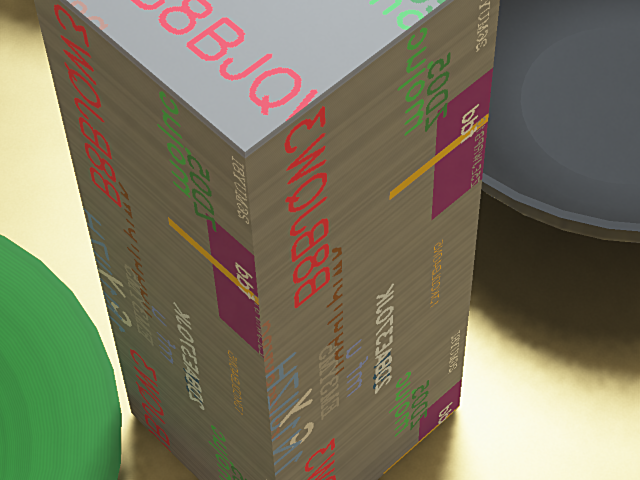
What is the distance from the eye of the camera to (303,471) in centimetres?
48.9

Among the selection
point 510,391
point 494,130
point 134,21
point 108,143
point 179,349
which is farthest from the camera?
point 494,130

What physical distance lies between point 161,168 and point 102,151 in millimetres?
30

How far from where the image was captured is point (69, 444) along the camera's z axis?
536mm

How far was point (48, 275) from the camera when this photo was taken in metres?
0.568

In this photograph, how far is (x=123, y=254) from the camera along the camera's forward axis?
457mm

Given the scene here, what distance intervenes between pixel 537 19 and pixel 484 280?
11.6 cm

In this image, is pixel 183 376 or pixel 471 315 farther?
pixel 471 315

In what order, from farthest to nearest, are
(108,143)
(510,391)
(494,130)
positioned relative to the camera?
(494,130)
(510,391)
(108,143)

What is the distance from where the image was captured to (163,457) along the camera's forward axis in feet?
1.796

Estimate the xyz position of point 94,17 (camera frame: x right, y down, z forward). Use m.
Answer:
(-0.050, -0.049, 0.375)

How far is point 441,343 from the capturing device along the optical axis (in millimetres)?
506

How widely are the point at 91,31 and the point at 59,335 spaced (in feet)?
0.657

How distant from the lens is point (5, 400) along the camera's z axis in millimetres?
553

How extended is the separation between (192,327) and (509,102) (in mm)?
211

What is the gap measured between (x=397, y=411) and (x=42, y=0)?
0.614 feet

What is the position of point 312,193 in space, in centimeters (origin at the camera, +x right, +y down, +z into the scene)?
(-0.2, -1.1, 38.5)

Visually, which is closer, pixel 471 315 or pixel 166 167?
pixel 166 167

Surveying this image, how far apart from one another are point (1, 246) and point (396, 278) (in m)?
0.179

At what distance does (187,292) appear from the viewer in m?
0.436

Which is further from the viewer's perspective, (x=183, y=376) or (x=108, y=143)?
(x=183, y=376)

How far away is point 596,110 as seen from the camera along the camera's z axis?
618mm

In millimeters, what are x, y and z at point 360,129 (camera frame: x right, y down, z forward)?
(9, -25, 383)
